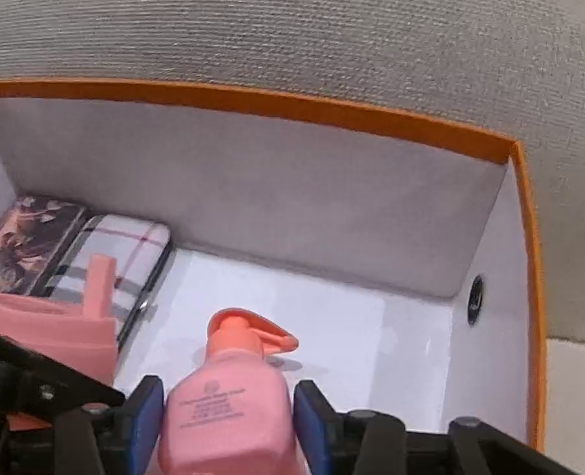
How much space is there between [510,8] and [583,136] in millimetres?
64

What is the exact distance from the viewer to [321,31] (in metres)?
0.190

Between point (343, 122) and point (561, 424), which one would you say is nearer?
point (343, 122)

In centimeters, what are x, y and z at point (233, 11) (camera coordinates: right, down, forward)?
(-2.3, -9.7, 19.2)

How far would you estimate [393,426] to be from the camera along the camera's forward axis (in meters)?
0.092

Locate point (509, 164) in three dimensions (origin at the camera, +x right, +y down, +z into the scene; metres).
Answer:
(0.083, -0.029, 0.173)

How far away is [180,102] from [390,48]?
0.293 ft

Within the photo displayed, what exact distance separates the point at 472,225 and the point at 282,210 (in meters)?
0.086

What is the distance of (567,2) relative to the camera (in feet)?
0.532

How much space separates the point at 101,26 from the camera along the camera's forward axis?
0.204 metres

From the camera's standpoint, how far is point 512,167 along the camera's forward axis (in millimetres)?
169

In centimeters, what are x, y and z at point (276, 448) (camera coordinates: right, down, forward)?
(-0.3, 5.4, 11.8)

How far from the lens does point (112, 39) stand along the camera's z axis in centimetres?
20.7

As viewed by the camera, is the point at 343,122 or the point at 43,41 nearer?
the point at 343,122

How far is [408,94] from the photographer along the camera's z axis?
0.641 feet

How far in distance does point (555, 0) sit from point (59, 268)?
277mm

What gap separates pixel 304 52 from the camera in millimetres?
195

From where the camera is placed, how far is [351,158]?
0.637 feet

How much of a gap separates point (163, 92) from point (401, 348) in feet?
0.528

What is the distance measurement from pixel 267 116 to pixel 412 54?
2.58 inches

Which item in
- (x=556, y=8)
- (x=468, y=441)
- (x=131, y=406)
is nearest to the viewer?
(x=468, y=441)

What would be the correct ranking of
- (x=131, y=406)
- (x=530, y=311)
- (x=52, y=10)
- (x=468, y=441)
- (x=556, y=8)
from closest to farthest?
(x=468, y=441), (x=131, y=406), (x=530, y=311), (x=556, y=8), (x=52, y=10)

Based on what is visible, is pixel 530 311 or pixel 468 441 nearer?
pixel 468 441
